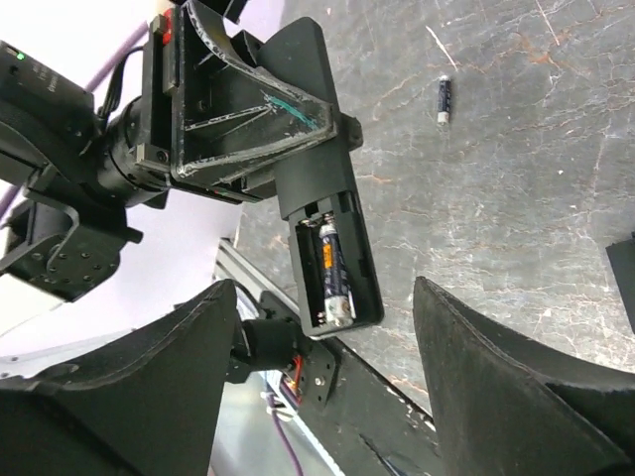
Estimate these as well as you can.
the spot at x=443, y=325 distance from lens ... 11.0 centimetres.
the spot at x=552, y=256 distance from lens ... 28.8 centimetres.
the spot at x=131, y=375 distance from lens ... 7.2 centimetres.
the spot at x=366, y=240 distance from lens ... 17.6 centimetres.
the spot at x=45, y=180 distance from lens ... 26.9 centimetres.
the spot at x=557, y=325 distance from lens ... 28.0 centimetres.
